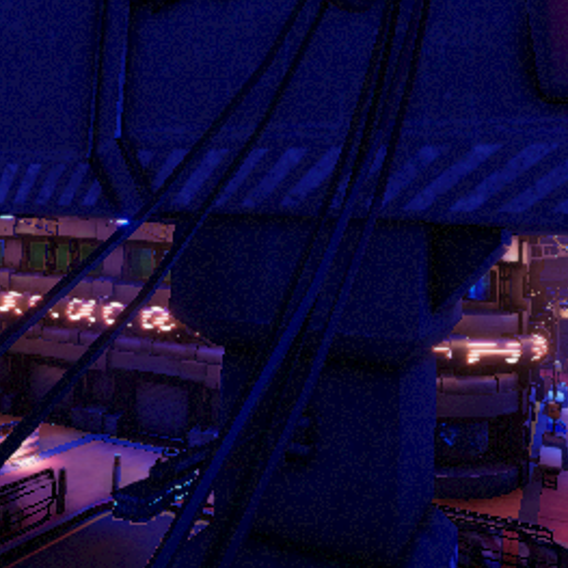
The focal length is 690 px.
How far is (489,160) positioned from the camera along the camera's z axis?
5852 millimetres

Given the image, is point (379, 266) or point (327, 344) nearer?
point (327, 344)

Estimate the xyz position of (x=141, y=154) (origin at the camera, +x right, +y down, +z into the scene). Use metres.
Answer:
(-1.50, -1.38, 7.01)

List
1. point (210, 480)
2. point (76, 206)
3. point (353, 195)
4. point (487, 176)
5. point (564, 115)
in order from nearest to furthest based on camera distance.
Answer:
1. point (210, 480)
2. point (353, 195)
3. point (564, 115)
4. point (487, 176)
5. point (76, 206)

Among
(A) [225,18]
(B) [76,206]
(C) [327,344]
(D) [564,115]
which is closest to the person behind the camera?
(C) [327,344]

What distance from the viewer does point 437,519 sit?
9173 millimetres

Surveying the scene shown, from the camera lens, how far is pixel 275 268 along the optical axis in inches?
287

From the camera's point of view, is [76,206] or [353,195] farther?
[76,206]

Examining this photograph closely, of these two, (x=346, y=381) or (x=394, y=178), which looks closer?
(x=394, y=178)

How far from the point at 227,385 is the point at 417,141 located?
3.58m

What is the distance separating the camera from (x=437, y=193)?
20.6ft

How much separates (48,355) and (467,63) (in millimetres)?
24212

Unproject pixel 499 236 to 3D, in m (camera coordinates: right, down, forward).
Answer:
(2.13, -0.53, 7.11)

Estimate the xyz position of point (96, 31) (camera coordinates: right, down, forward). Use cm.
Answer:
(-253, -340, 868)

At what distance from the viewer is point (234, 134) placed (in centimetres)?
645

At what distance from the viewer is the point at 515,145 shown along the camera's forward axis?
18.6 ft

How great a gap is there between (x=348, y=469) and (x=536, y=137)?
151 inches

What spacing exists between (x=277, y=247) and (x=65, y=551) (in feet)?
42.1

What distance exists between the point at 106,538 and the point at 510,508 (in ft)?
37.7

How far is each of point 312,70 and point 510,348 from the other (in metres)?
17.4

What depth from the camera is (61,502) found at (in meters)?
18.7

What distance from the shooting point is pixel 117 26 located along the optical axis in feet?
24.7

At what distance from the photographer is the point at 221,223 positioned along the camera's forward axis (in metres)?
7.49
